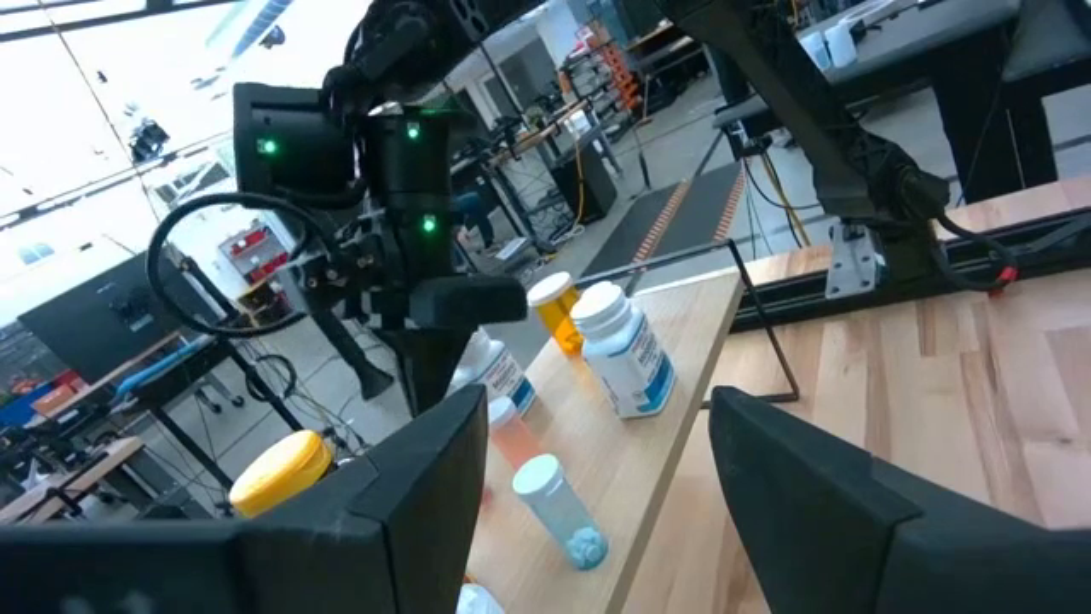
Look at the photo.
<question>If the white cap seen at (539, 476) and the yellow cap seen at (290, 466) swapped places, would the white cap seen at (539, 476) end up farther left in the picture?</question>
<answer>yes</answer>
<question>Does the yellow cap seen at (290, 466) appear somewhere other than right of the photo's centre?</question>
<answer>yes</answer>
